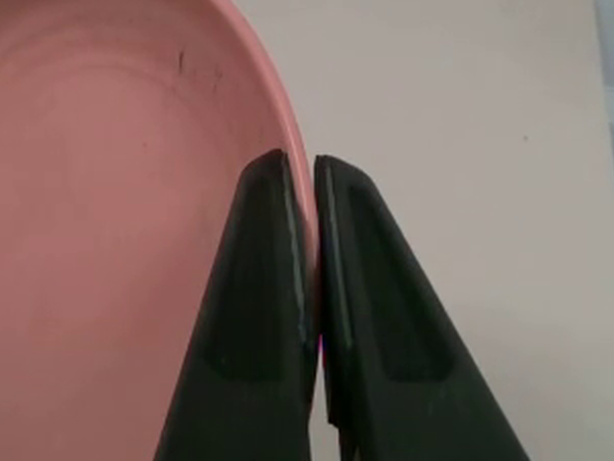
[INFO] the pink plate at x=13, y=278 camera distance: 0.17 meters.
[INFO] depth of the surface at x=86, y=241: 0.16 meters.
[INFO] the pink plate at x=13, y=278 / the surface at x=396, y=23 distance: 0.47 meters.
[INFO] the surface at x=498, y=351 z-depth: 0.41 meters.
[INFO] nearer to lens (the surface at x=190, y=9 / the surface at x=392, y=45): The surface at x=190, y=9.
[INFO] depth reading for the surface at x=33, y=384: 0.16 meters.
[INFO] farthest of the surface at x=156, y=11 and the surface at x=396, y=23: The surface at x=396, y=23.
